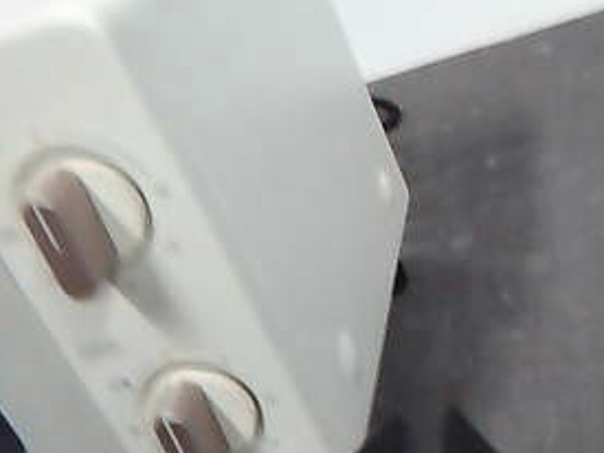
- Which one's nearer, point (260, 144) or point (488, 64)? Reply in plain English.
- Point (260, 144).
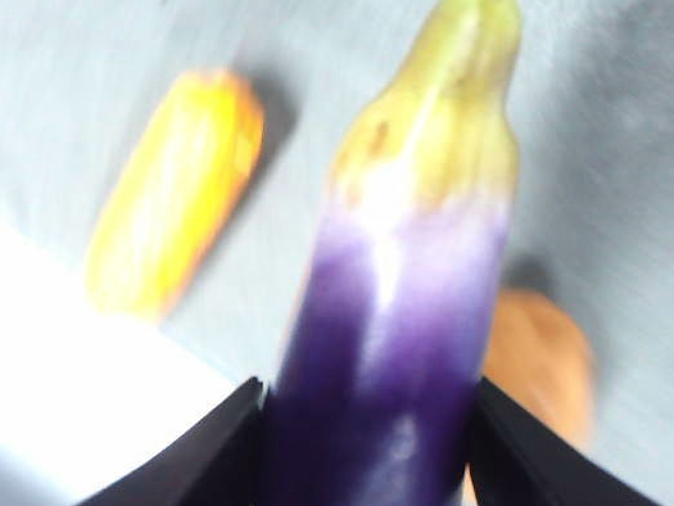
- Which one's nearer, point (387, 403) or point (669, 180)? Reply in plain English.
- Point (387, 403).
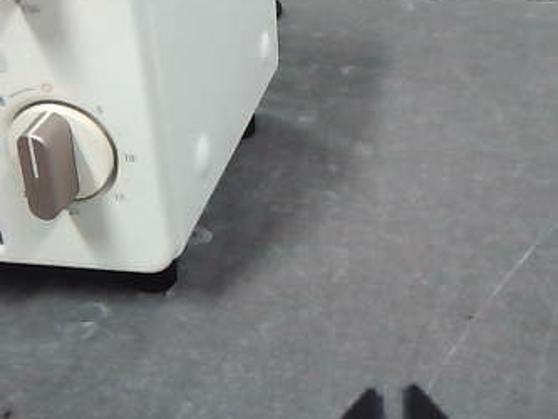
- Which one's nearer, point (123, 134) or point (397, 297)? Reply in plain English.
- Point (123, 134).
